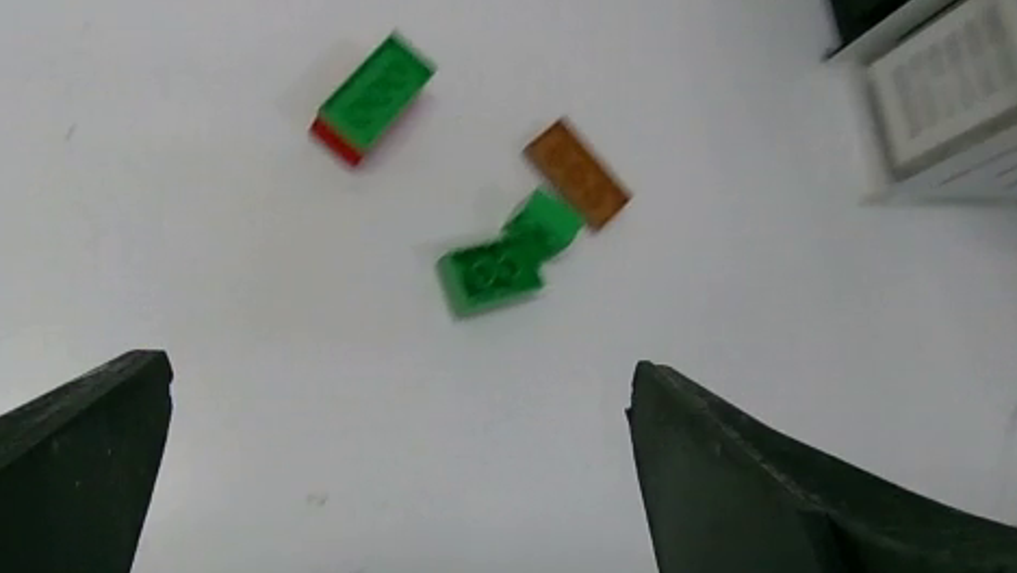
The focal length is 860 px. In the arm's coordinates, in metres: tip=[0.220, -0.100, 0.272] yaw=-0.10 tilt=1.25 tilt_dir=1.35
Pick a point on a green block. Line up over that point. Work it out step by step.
Green block: pixel (369, 100)
Spot straight below the gripper: (219, 502)
Error right in the image ≈ 0.052 m
Error up in the image ≈ 0.198 m
Image right, in the arm's axes = (cos(yaw), sin(yaw)) = (cos(-0.10), sin(-0.10)) = (0.995, -0.100)
Image up, in the arm's axes = (-sin(yaw), cos(yaw)) = (0.100, 0.995)
Move = error right · image right + error up · image up = 0.052 · (0.995, -0.100) + 0.198 · (0.100, 0.995) = (0.072, 0.192) m
Target = tip + move = (0.220, -0.100) + (0.072, 0.192) = (0.292, 0.092) m
Length of the move = √(0.072² + 0.192²) = 0.205 m
Lined up before the move (within 0.02 m)? 0.205 ≥ 0.02, so no
